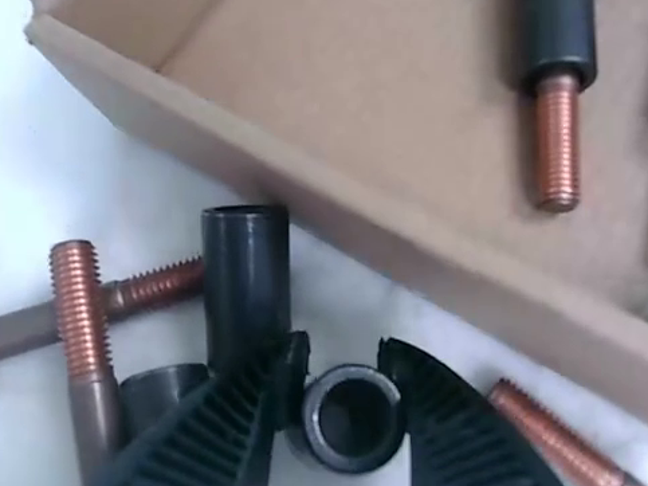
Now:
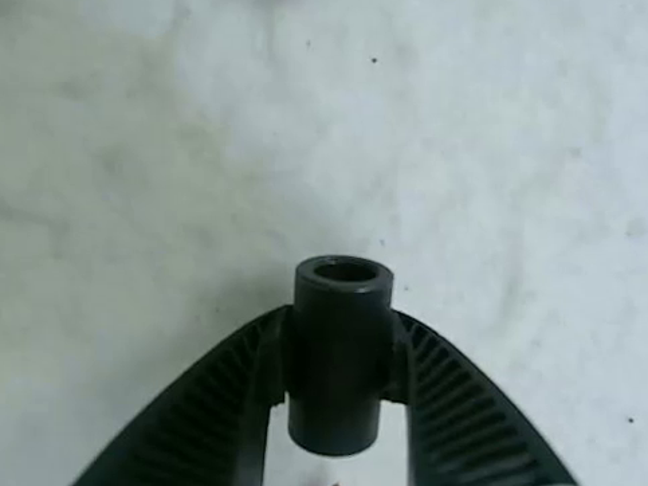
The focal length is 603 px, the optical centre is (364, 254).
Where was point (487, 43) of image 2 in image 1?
out of view
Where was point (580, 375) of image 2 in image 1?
out of view
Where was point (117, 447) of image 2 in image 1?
on the gripper
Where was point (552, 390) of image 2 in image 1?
out of view
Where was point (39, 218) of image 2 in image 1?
out of view
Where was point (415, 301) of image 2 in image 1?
out of view
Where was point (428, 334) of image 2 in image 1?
on the gripper
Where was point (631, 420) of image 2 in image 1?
out of view
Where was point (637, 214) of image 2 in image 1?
out of view
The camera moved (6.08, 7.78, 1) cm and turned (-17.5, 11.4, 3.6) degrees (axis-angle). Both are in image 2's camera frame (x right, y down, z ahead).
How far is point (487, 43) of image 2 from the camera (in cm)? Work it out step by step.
In image 1: out of view, so can't triangulate
Depth ≈ 14.5 cm
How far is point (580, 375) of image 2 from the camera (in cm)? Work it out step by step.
In image 1: out of view, so can't triangulate
Depth ≈ 15.2 cm
